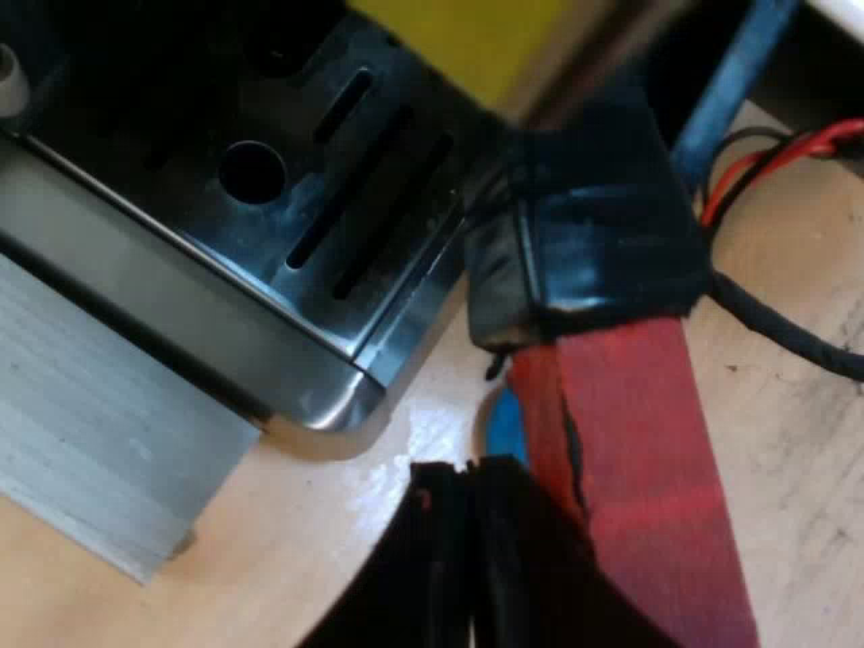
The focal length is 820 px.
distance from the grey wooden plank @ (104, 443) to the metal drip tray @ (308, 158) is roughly 3.9in
